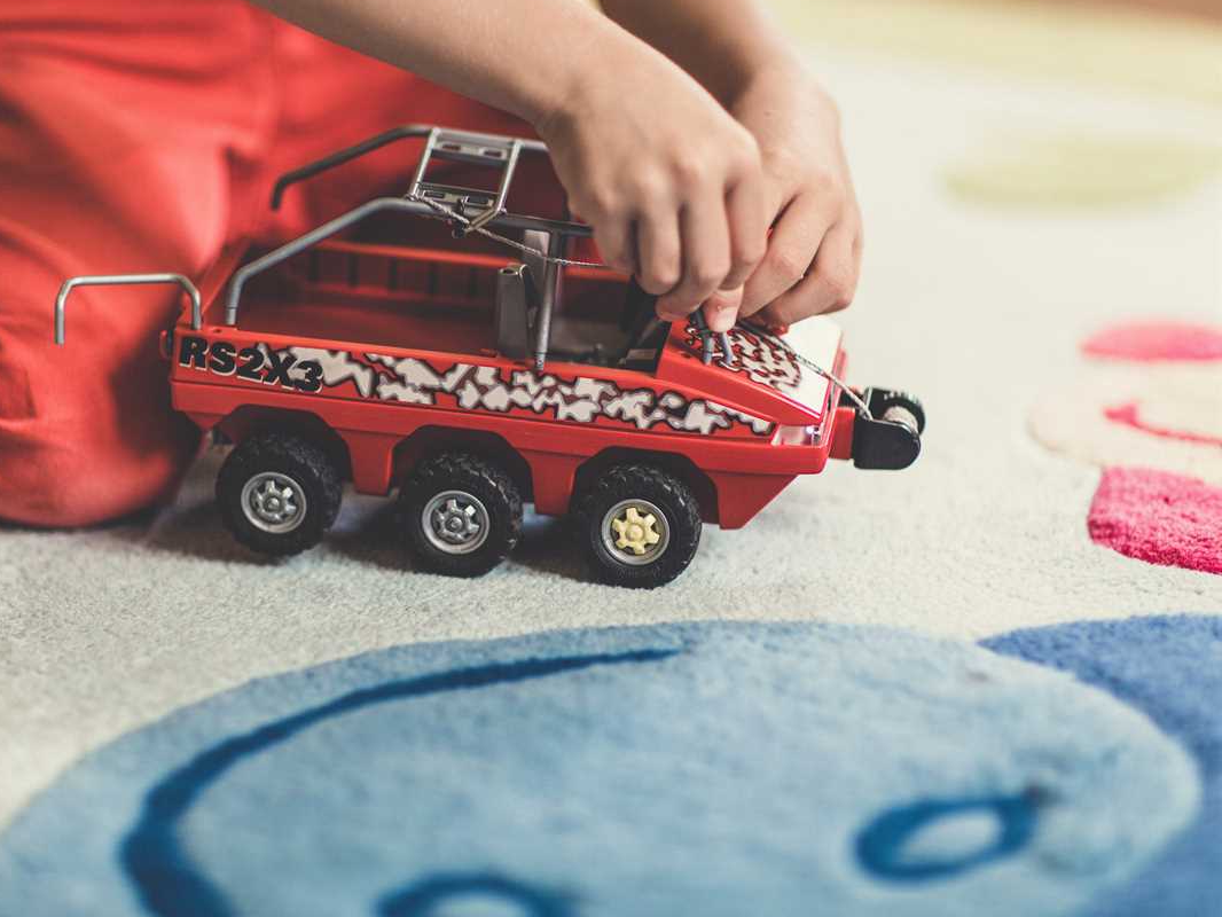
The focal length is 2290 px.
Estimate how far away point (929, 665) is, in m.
0.640
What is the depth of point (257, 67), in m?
0.828
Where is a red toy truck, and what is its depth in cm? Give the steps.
Position in the image: (496, 384)
Edges: (56, 314), (918, 448)
Apparent size = √((918 − 56)² + (448 − 314)²) = 872 px
True size ≈ 26.0 cm
Distance = focal length × true size ÷ apparent size = 2290 × 26.0 ÷ 872 = 68.3 cm
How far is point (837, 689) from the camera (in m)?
0.628
